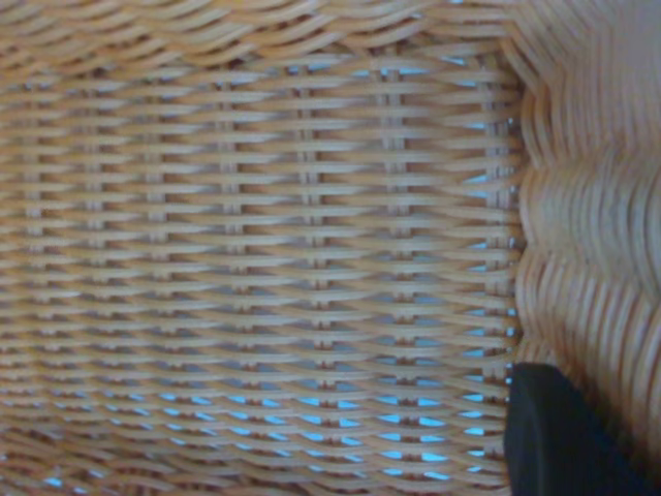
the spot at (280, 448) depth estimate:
18.3 centimetres.
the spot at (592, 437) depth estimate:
9.7 centimetres.
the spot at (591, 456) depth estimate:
9.1 centimetres.
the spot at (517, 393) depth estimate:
11.9 centimetres.
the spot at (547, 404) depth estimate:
10.6 centimetres.
